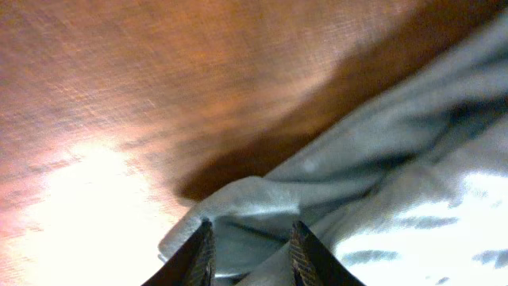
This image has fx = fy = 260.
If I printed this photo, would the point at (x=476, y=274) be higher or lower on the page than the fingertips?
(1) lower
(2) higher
(1) lower

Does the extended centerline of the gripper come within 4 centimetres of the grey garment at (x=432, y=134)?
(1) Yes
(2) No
(2) No

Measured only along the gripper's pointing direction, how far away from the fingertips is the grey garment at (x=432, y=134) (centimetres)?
2.3 centimetres.

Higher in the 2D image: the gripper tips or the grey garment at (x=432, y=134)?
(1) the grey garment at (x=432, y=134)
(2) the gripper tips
(1) the grey garment at (x=432, y=134)

